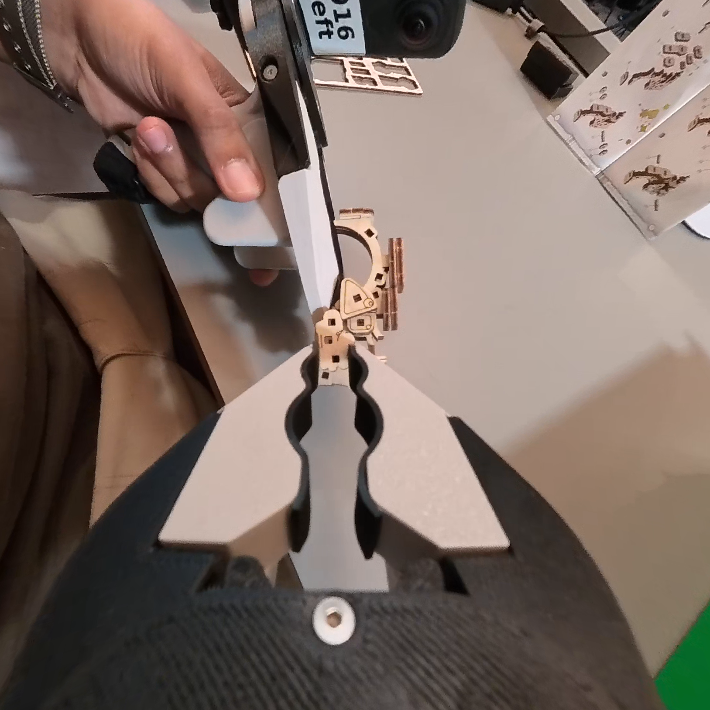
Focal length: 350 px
For my depth test, please say which of the spot at pixel (57, 480) and the spot at pixel (620, 99) is the farther object. Use a full sentence.
Between the spot at pixel (57, 480) and the spot at pixel (620, 99), the greater distance from the camera belongs to the spot at pixel (620, 99).

For my depth test, please say which of the spot at pixel (510, 16) and the spot at pixel (84, 29) is the farther object. Use a full sentence.
Between the spot at pixel (510, 16) and the spot at pixel (84, 29), the greater distance from the camera belongs to the spot at pixel (510, 16).

For my depth test, please say which of the spot at pixel (298, 686) and the spot at pixel (573, 171) is the farther object. Use a full sentence.
Between the spot at pixel (298, 686) and the spot at pixel (573, 171), the greater distance from the camera belongs to the spot at pixel (573, 171).

